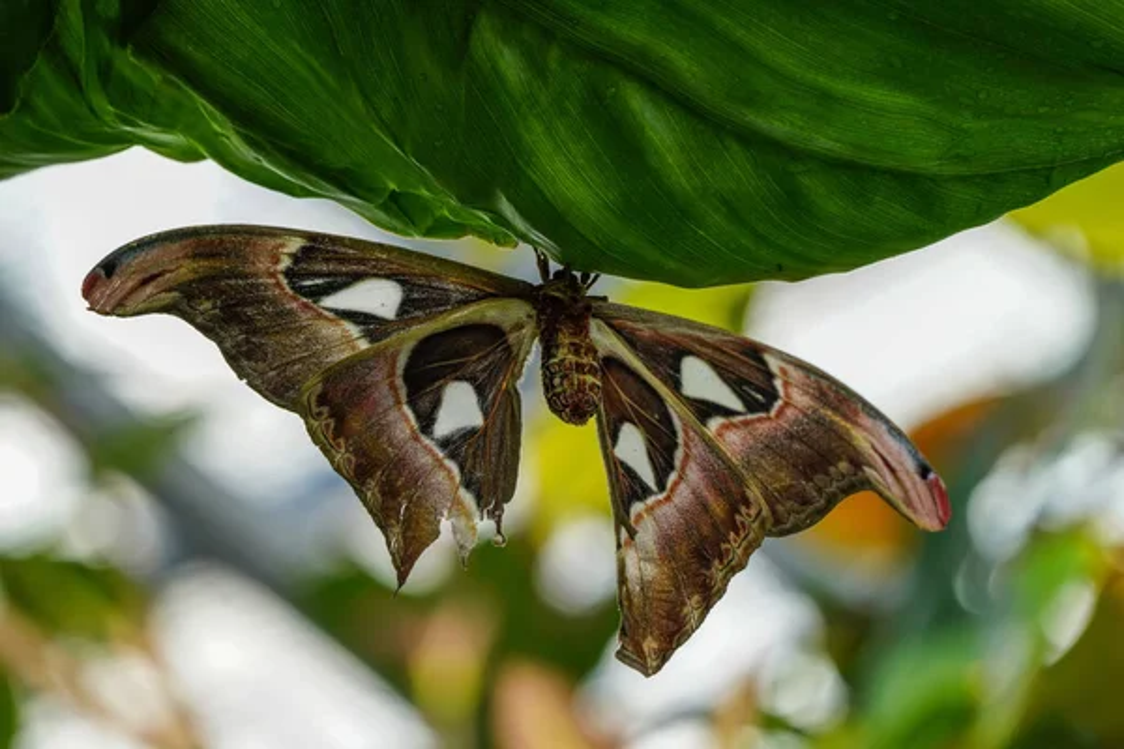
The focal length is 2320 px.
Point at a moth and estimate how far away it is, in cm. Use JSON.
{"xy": [458, 399], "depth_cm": 56.3}
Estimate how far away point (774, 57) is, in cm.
45.2
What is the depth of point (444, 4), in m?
0.47
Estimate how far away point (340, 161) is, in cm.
49.3
